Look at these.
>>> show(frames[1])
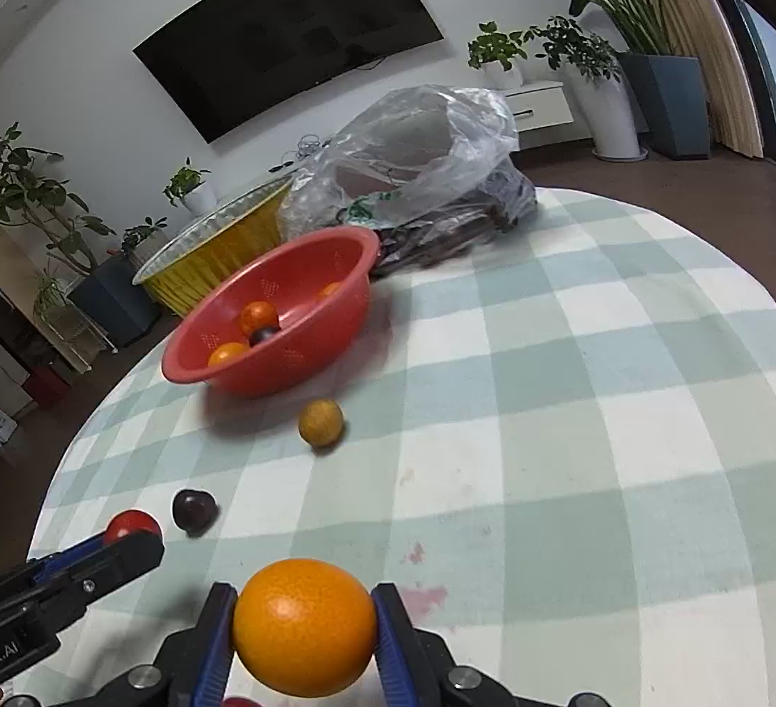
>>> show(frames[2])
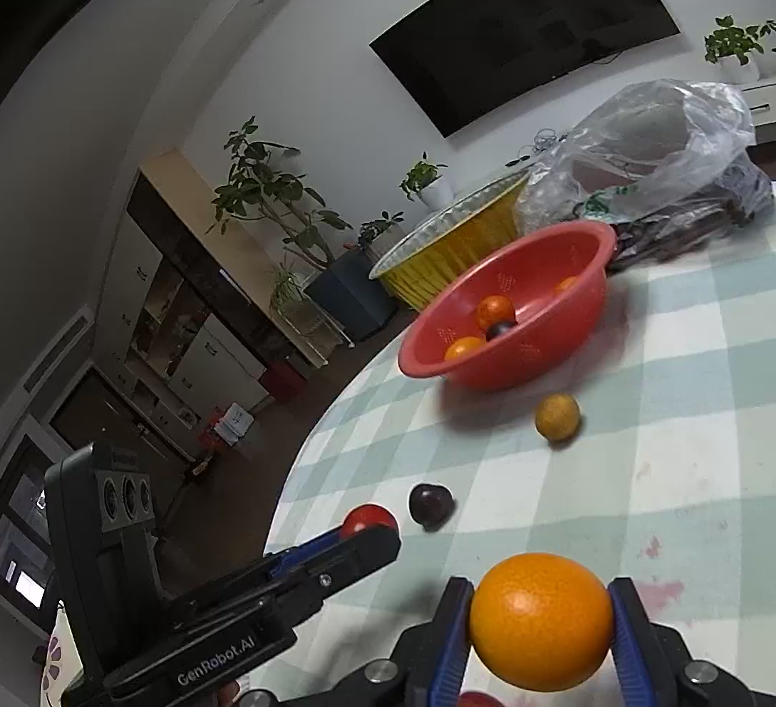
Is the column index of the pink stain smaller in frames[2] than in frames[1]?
no
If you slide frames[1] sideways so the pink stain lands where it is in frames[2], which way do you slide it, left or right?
right
